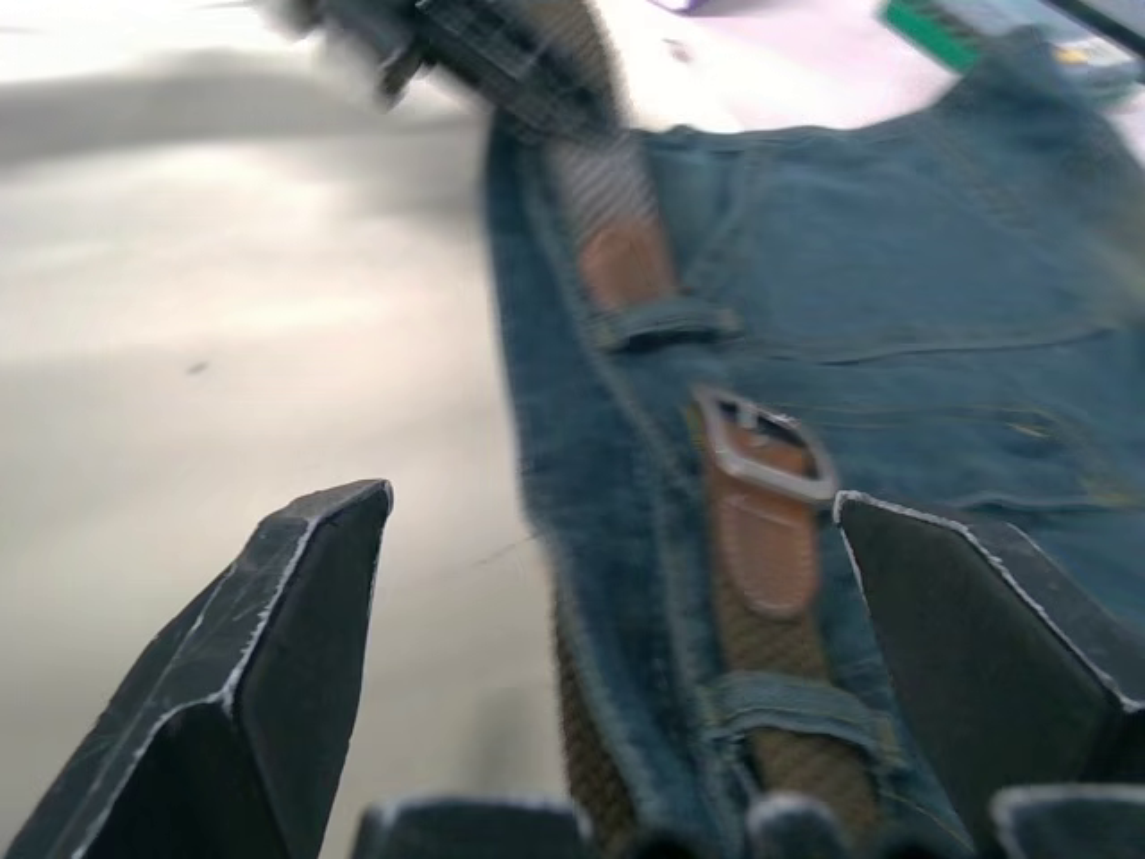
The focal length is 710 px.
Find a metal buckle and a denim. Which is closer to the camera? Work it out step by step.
Metal buckle: pixel (721, 407), depth ~ 21.7 cm
Denim: pixel (920, 281), depth ~ 29.8 cm
Comparison: 21.7 < 29.8
Closer: metal buckle
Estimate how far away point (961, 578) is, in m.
0.075
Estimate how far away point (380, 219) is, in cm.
27.0
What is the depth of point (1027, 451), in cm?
24.0
